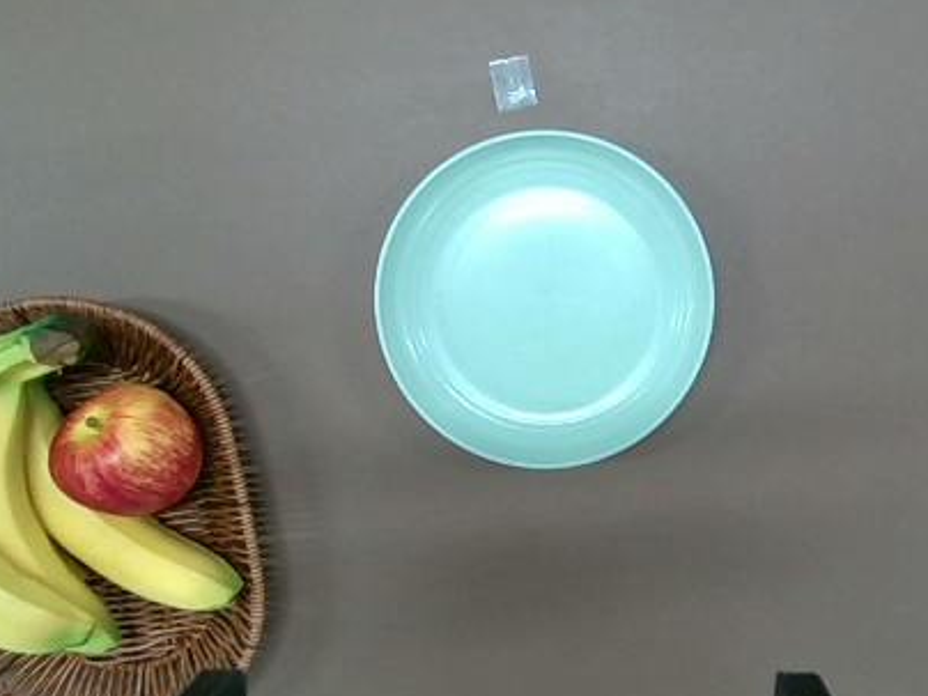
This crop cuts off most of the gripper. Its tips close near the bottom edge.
The gripper's vertical error to the pale mint-green plate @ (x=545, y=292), expressed in its own frame, is 0.07 m up.
I need to move sideways to line up with the red-yellow apple, and the move is 0.23 m left.
The camera depth at the pale mint-green plate is 0.54 m.
The depth of the red-yellow apple is 0.49 m.
